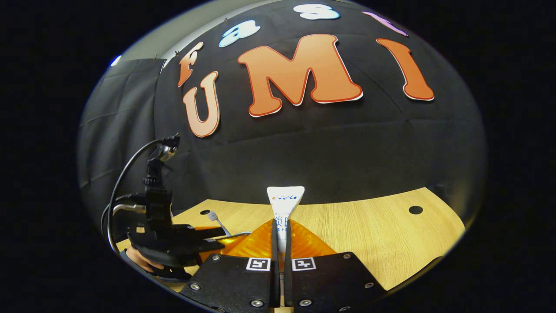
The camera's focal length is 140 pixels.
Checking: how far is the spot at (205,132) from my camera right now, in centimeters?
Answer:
54.9
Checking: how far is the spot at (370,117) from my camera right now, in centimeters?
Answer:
32.0
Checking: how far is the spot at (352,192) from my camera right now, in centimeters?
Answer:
43.3
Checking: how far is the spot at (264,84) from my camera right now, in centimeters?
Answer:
38.7
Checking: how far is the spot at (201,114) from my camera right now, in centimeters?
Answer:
52.9
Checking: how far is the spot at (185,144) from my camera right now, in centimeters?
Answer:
63.7
